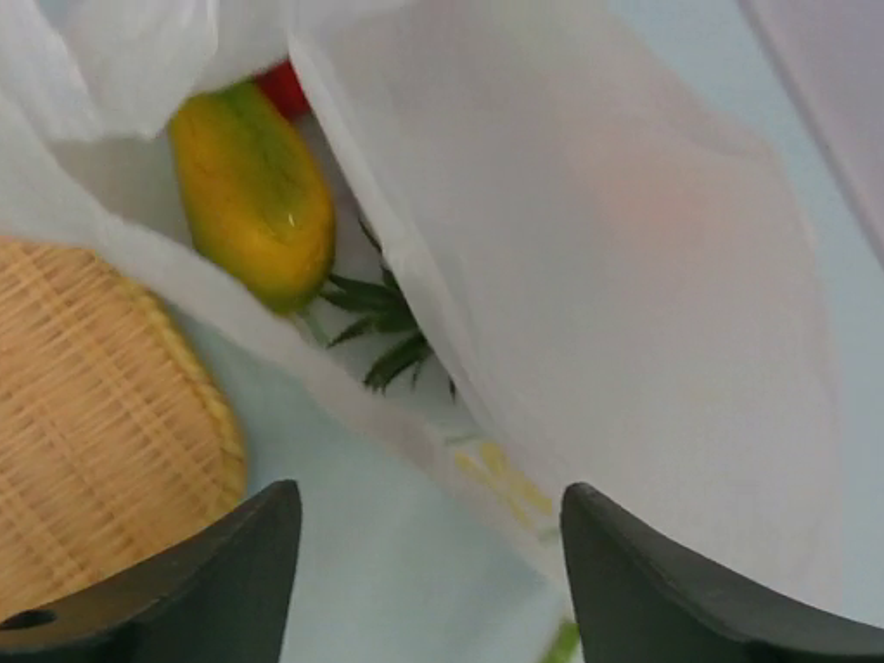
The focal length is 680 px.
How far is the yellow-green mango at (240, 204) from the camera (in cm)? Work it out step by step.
Actual size ≈ 6.2 cm
Opposite edges: (189, 221), (324, 179)
Apparent size = √((324 − 189)² + (221 − 179)²) = 141 px
Depth = focal length × actual size / apparent size = 680 × 6.2 / 141 = 29.9 cm
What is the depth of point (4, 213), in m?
0.20
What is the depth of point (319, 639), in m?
0.33
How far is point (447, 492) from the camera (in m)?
0.36
